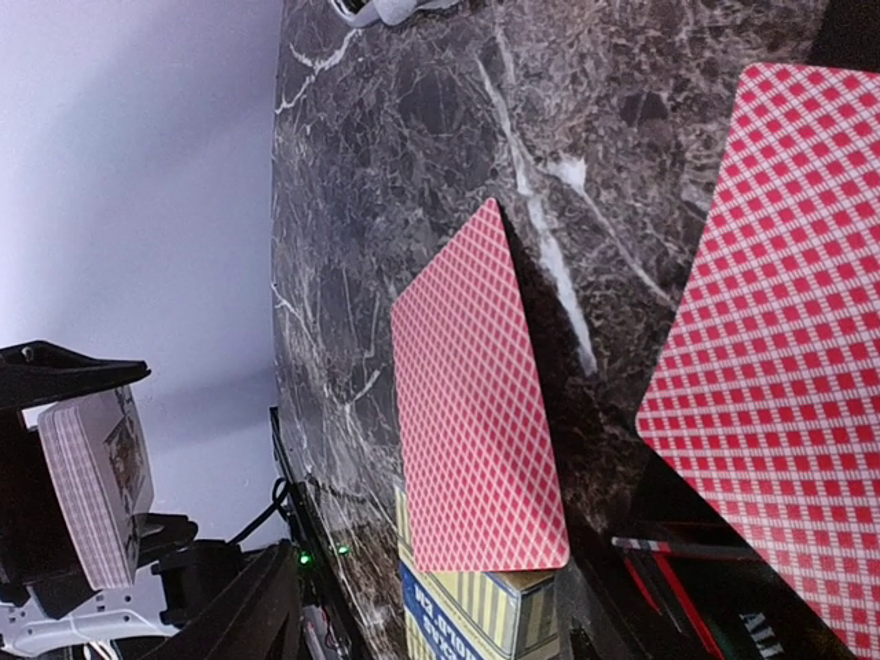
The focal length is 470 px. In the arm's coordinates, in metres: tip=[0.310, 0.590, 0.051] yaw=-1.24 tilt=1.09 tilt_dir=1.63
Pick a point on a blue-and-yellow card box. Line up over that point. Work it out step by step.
Blue-and-yellow card box: pixel (462, 615)
Spot straight below the gripper: (484, 549)
Error right in the image ≈ -0.009 m
Error up in the image ≈ -0.032 m
Image right, in the arm's axes = (cos(yaw), sin(yaw)) = (cos(-1.24), sin(-1.24)) = (0.325, -0.946)
Image up, in the arm's axes = (-sin(yaw), cos(yaw)) = (0.946, 0.325)
Move = error right × image right + error up × image up = -0.009 × (0.325, -0.946) + (-0.032) × (0.946, 0.325) = (-0.033, -0.002) m
Goal = tip + move = (0.310, 0.590) + (-0.033, -0.002) = (0.277, 0.588) m
Distance to move = √((-0.033)² + (-0.002)²) = 0.033 m
Lined up before the move (within 0.02 m)? 0.033 ≥ 0.02, so no
